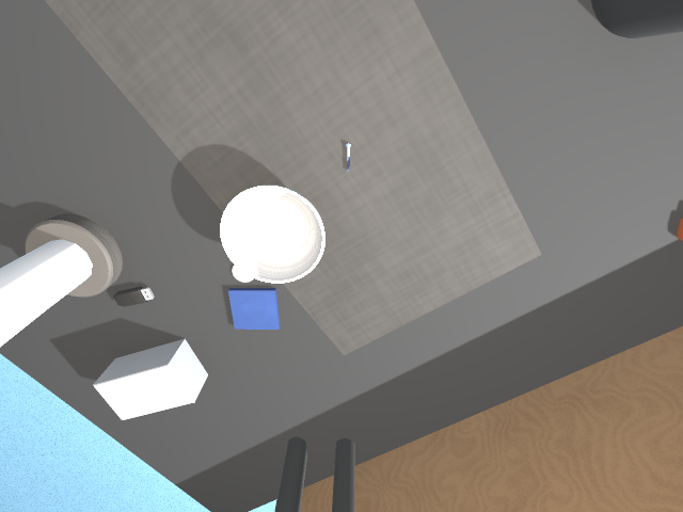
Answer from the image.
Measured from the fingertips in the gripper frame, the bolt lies 4 mm to the right, 45 mm up and 269 mm forward.
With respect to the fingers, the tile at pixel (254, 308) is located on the left.
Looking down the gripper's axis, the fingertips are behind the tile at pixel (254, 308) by 267 mm.
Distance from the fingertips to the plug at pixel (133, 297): 370 mm.
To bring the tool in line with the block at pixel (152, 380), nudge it left.
